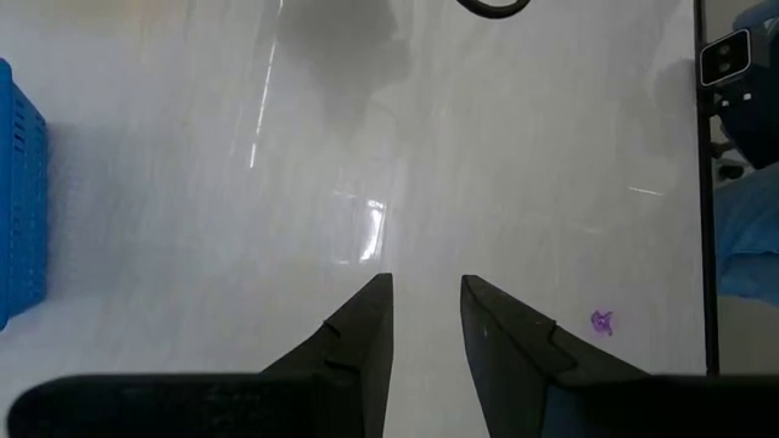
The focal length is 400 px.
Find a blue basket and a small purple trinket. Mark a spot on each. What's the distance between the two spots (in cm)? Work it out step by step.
Blue basket: pixel (22, 123), depth ≈ 23.1 cm
Small purple trinket: pixel (601, 318), depth ≈ 34.8 cm
Gap across the image ≈ 42.9 cm
Depth gap = 34.8 - 23.1 = 11.7 cm
Straight-line distance = √(gap across the image² + depth gap²) = √(42.9² + 11.7²) = 44.5 cm
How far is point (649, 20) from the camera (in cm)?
40.4
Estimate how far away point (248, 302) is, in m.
0.284
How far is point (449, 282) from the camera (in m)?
0.320
